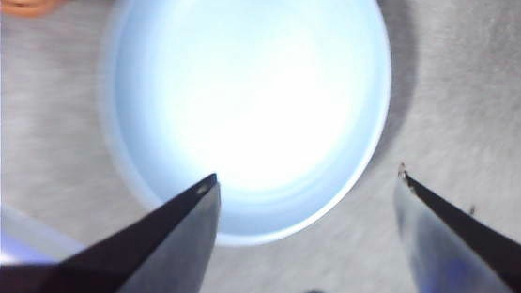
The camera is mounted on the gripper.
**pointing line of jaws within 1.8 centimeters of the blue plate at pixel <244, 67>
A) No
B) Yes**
A

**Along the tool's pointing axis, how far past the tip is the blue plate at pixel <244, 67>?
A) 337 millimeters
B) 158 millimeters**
B

